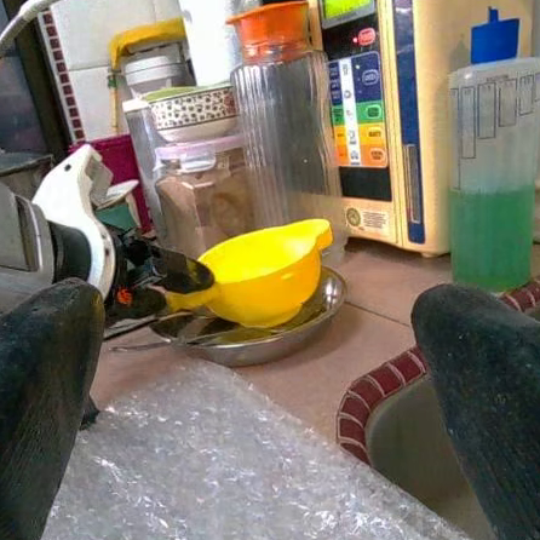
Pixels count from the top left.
(1) Someone wants to drag the soap bottle at 495,93 to the shallow metal dish at 229,344. Do they drag it right or left in the picture?
Solution: left
(2) one word, left or right: which side of the bowl at 189,114 is the soap bottle at 495,93 on in the picture?
Solution: right
(3) depth check: moving the soap bottle at 495,93 to the bowl at 189,114, does it go closer to the camera or farther from it?
Solution: farther
(4) Take the shallow metal dish at 229,344 as the reference point: in the frame, is the bowl at 189,114 up or down from it?
Solution: up
(5) When the soap bottle at 495,93 is moved to the shallow metal dish at 229,344, is the motion up or down in the image?
Solution: down
(6) Would you say the bowl at 189,114 is narrower than 2 cm? Yes or no?
Solution: no
